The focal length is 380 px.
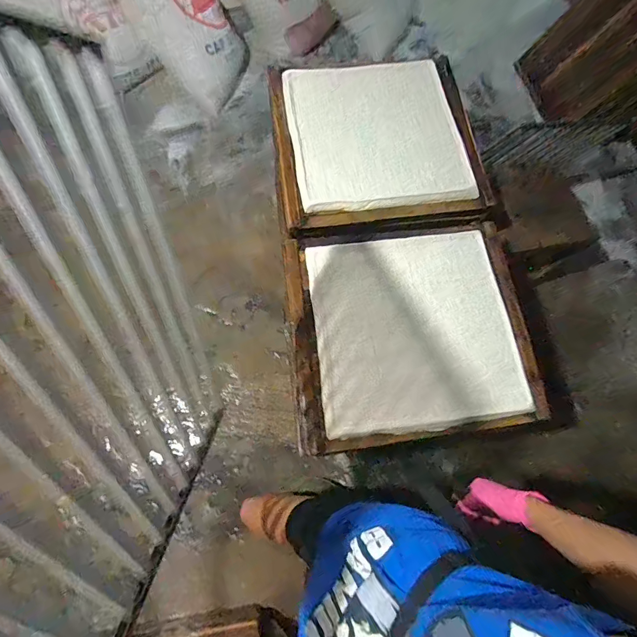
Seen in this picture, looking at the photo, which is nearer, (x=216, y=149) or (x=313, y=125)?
(x=313, y=125)

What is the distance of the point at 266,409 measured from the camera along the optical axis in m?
1.368

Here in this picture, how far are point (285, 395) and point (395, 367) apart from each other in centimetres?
63.1

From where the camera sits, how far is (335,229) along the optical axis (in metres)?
1.001

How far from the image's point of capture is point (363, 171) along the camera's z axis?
3.348ft

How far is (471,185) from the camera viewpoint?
1008 millimetres

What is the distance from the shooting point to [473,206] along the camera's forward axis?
991mm

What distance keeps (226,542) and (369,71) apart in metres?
1.550

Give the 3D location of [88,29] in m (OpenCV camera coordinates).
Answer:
(-1.015, -1.278, 1.667)

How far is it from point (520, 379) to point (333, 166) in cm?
71.4

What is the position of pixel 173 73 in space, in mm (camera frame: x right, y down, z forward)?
(-685, -1159, 1782)

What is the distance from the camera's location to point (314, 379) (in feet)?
2.798

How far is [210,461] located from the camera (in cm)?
129.3

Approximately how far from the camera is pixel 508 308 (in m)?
0.921

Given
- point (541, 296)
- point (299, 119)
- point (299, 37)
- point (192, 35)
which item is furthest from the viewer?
point (299, 37)

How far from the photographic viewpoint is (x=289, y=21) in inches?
72.50

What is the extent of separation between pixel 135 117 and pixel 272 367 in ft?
4.841

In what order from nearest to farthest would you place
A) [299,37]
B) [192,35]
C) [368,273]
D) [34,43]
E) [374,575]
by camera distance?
[34,43] < [374,575] < [368,273] < [192,35] < [299,37]

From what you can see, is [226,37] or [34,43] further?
[226,37]

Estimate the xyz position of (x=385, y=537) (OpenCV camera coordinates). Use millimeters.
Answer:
(85, 279, 482)

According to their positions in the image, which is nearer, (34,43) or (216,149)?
(34,43)

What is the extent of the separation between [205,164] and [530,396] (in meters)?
1.548

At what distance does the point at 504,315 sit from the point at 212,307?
99.5cm
